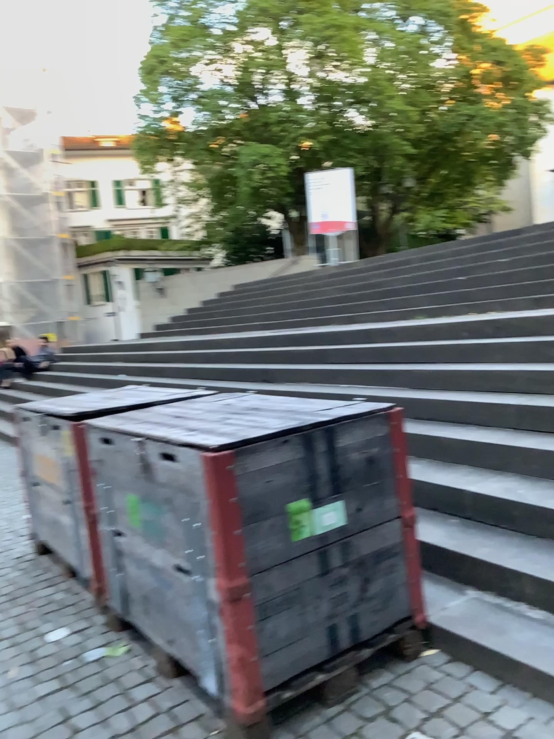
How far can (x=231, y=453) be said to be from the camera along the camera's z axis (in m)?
1.87

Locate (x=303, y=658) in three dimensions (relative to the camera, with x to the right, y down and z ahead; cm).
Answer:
(9, 97, 200)

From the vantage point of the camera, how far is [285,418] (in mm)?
2174

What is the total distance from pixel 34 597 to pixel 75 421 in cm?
102

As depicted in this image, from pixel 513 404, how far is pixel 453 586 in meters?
1.36

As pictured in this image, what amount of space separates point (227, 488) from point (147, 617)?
1.04m

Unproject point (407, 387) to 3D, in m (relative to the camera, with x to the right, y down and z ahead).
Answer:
(0.94, 0.18, 4.36)

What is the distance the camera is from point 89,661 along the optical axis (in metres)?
2.52

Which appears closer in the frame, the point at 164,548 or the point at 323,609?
the point at 323,609

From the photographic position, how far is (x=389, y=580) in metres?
2.21

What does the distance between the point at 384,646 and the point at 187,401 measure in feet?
4.49

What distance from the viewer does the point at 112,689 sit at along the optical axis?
230 centimetres

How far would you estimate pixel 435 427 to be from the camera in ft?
12.1

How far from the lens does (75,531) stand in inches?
132

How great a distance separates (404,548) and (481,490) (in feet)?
2.74

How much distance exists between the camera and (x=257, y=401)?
2.68 m

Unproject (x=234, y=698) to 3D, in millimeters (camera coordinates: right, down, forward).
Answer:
(-136, 1095, 1978)

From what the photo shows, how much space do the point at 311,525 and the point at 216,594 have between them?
0.38 m

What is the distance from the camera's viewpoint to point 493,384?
3.93 meters
